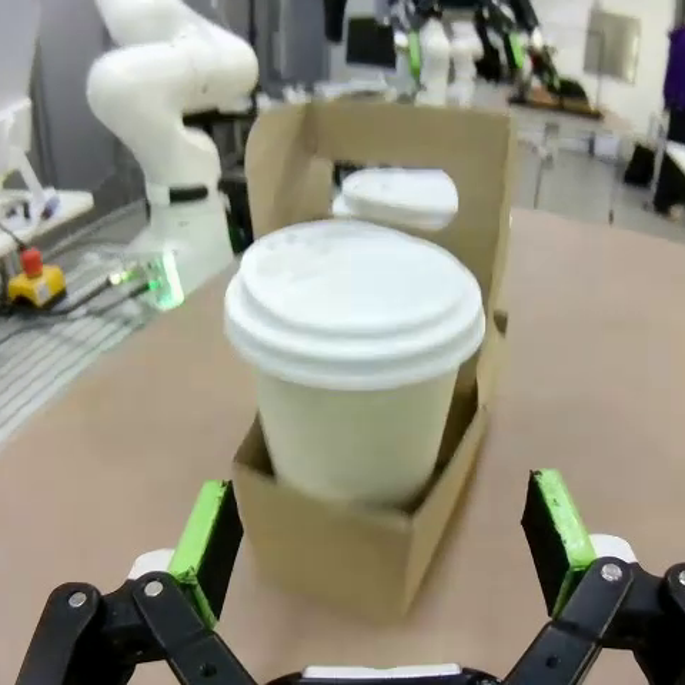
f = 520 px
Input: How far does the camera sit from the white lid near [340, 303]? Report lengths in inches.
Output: 6.3
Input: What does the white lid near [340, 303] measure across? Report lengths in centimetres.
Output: 8.5
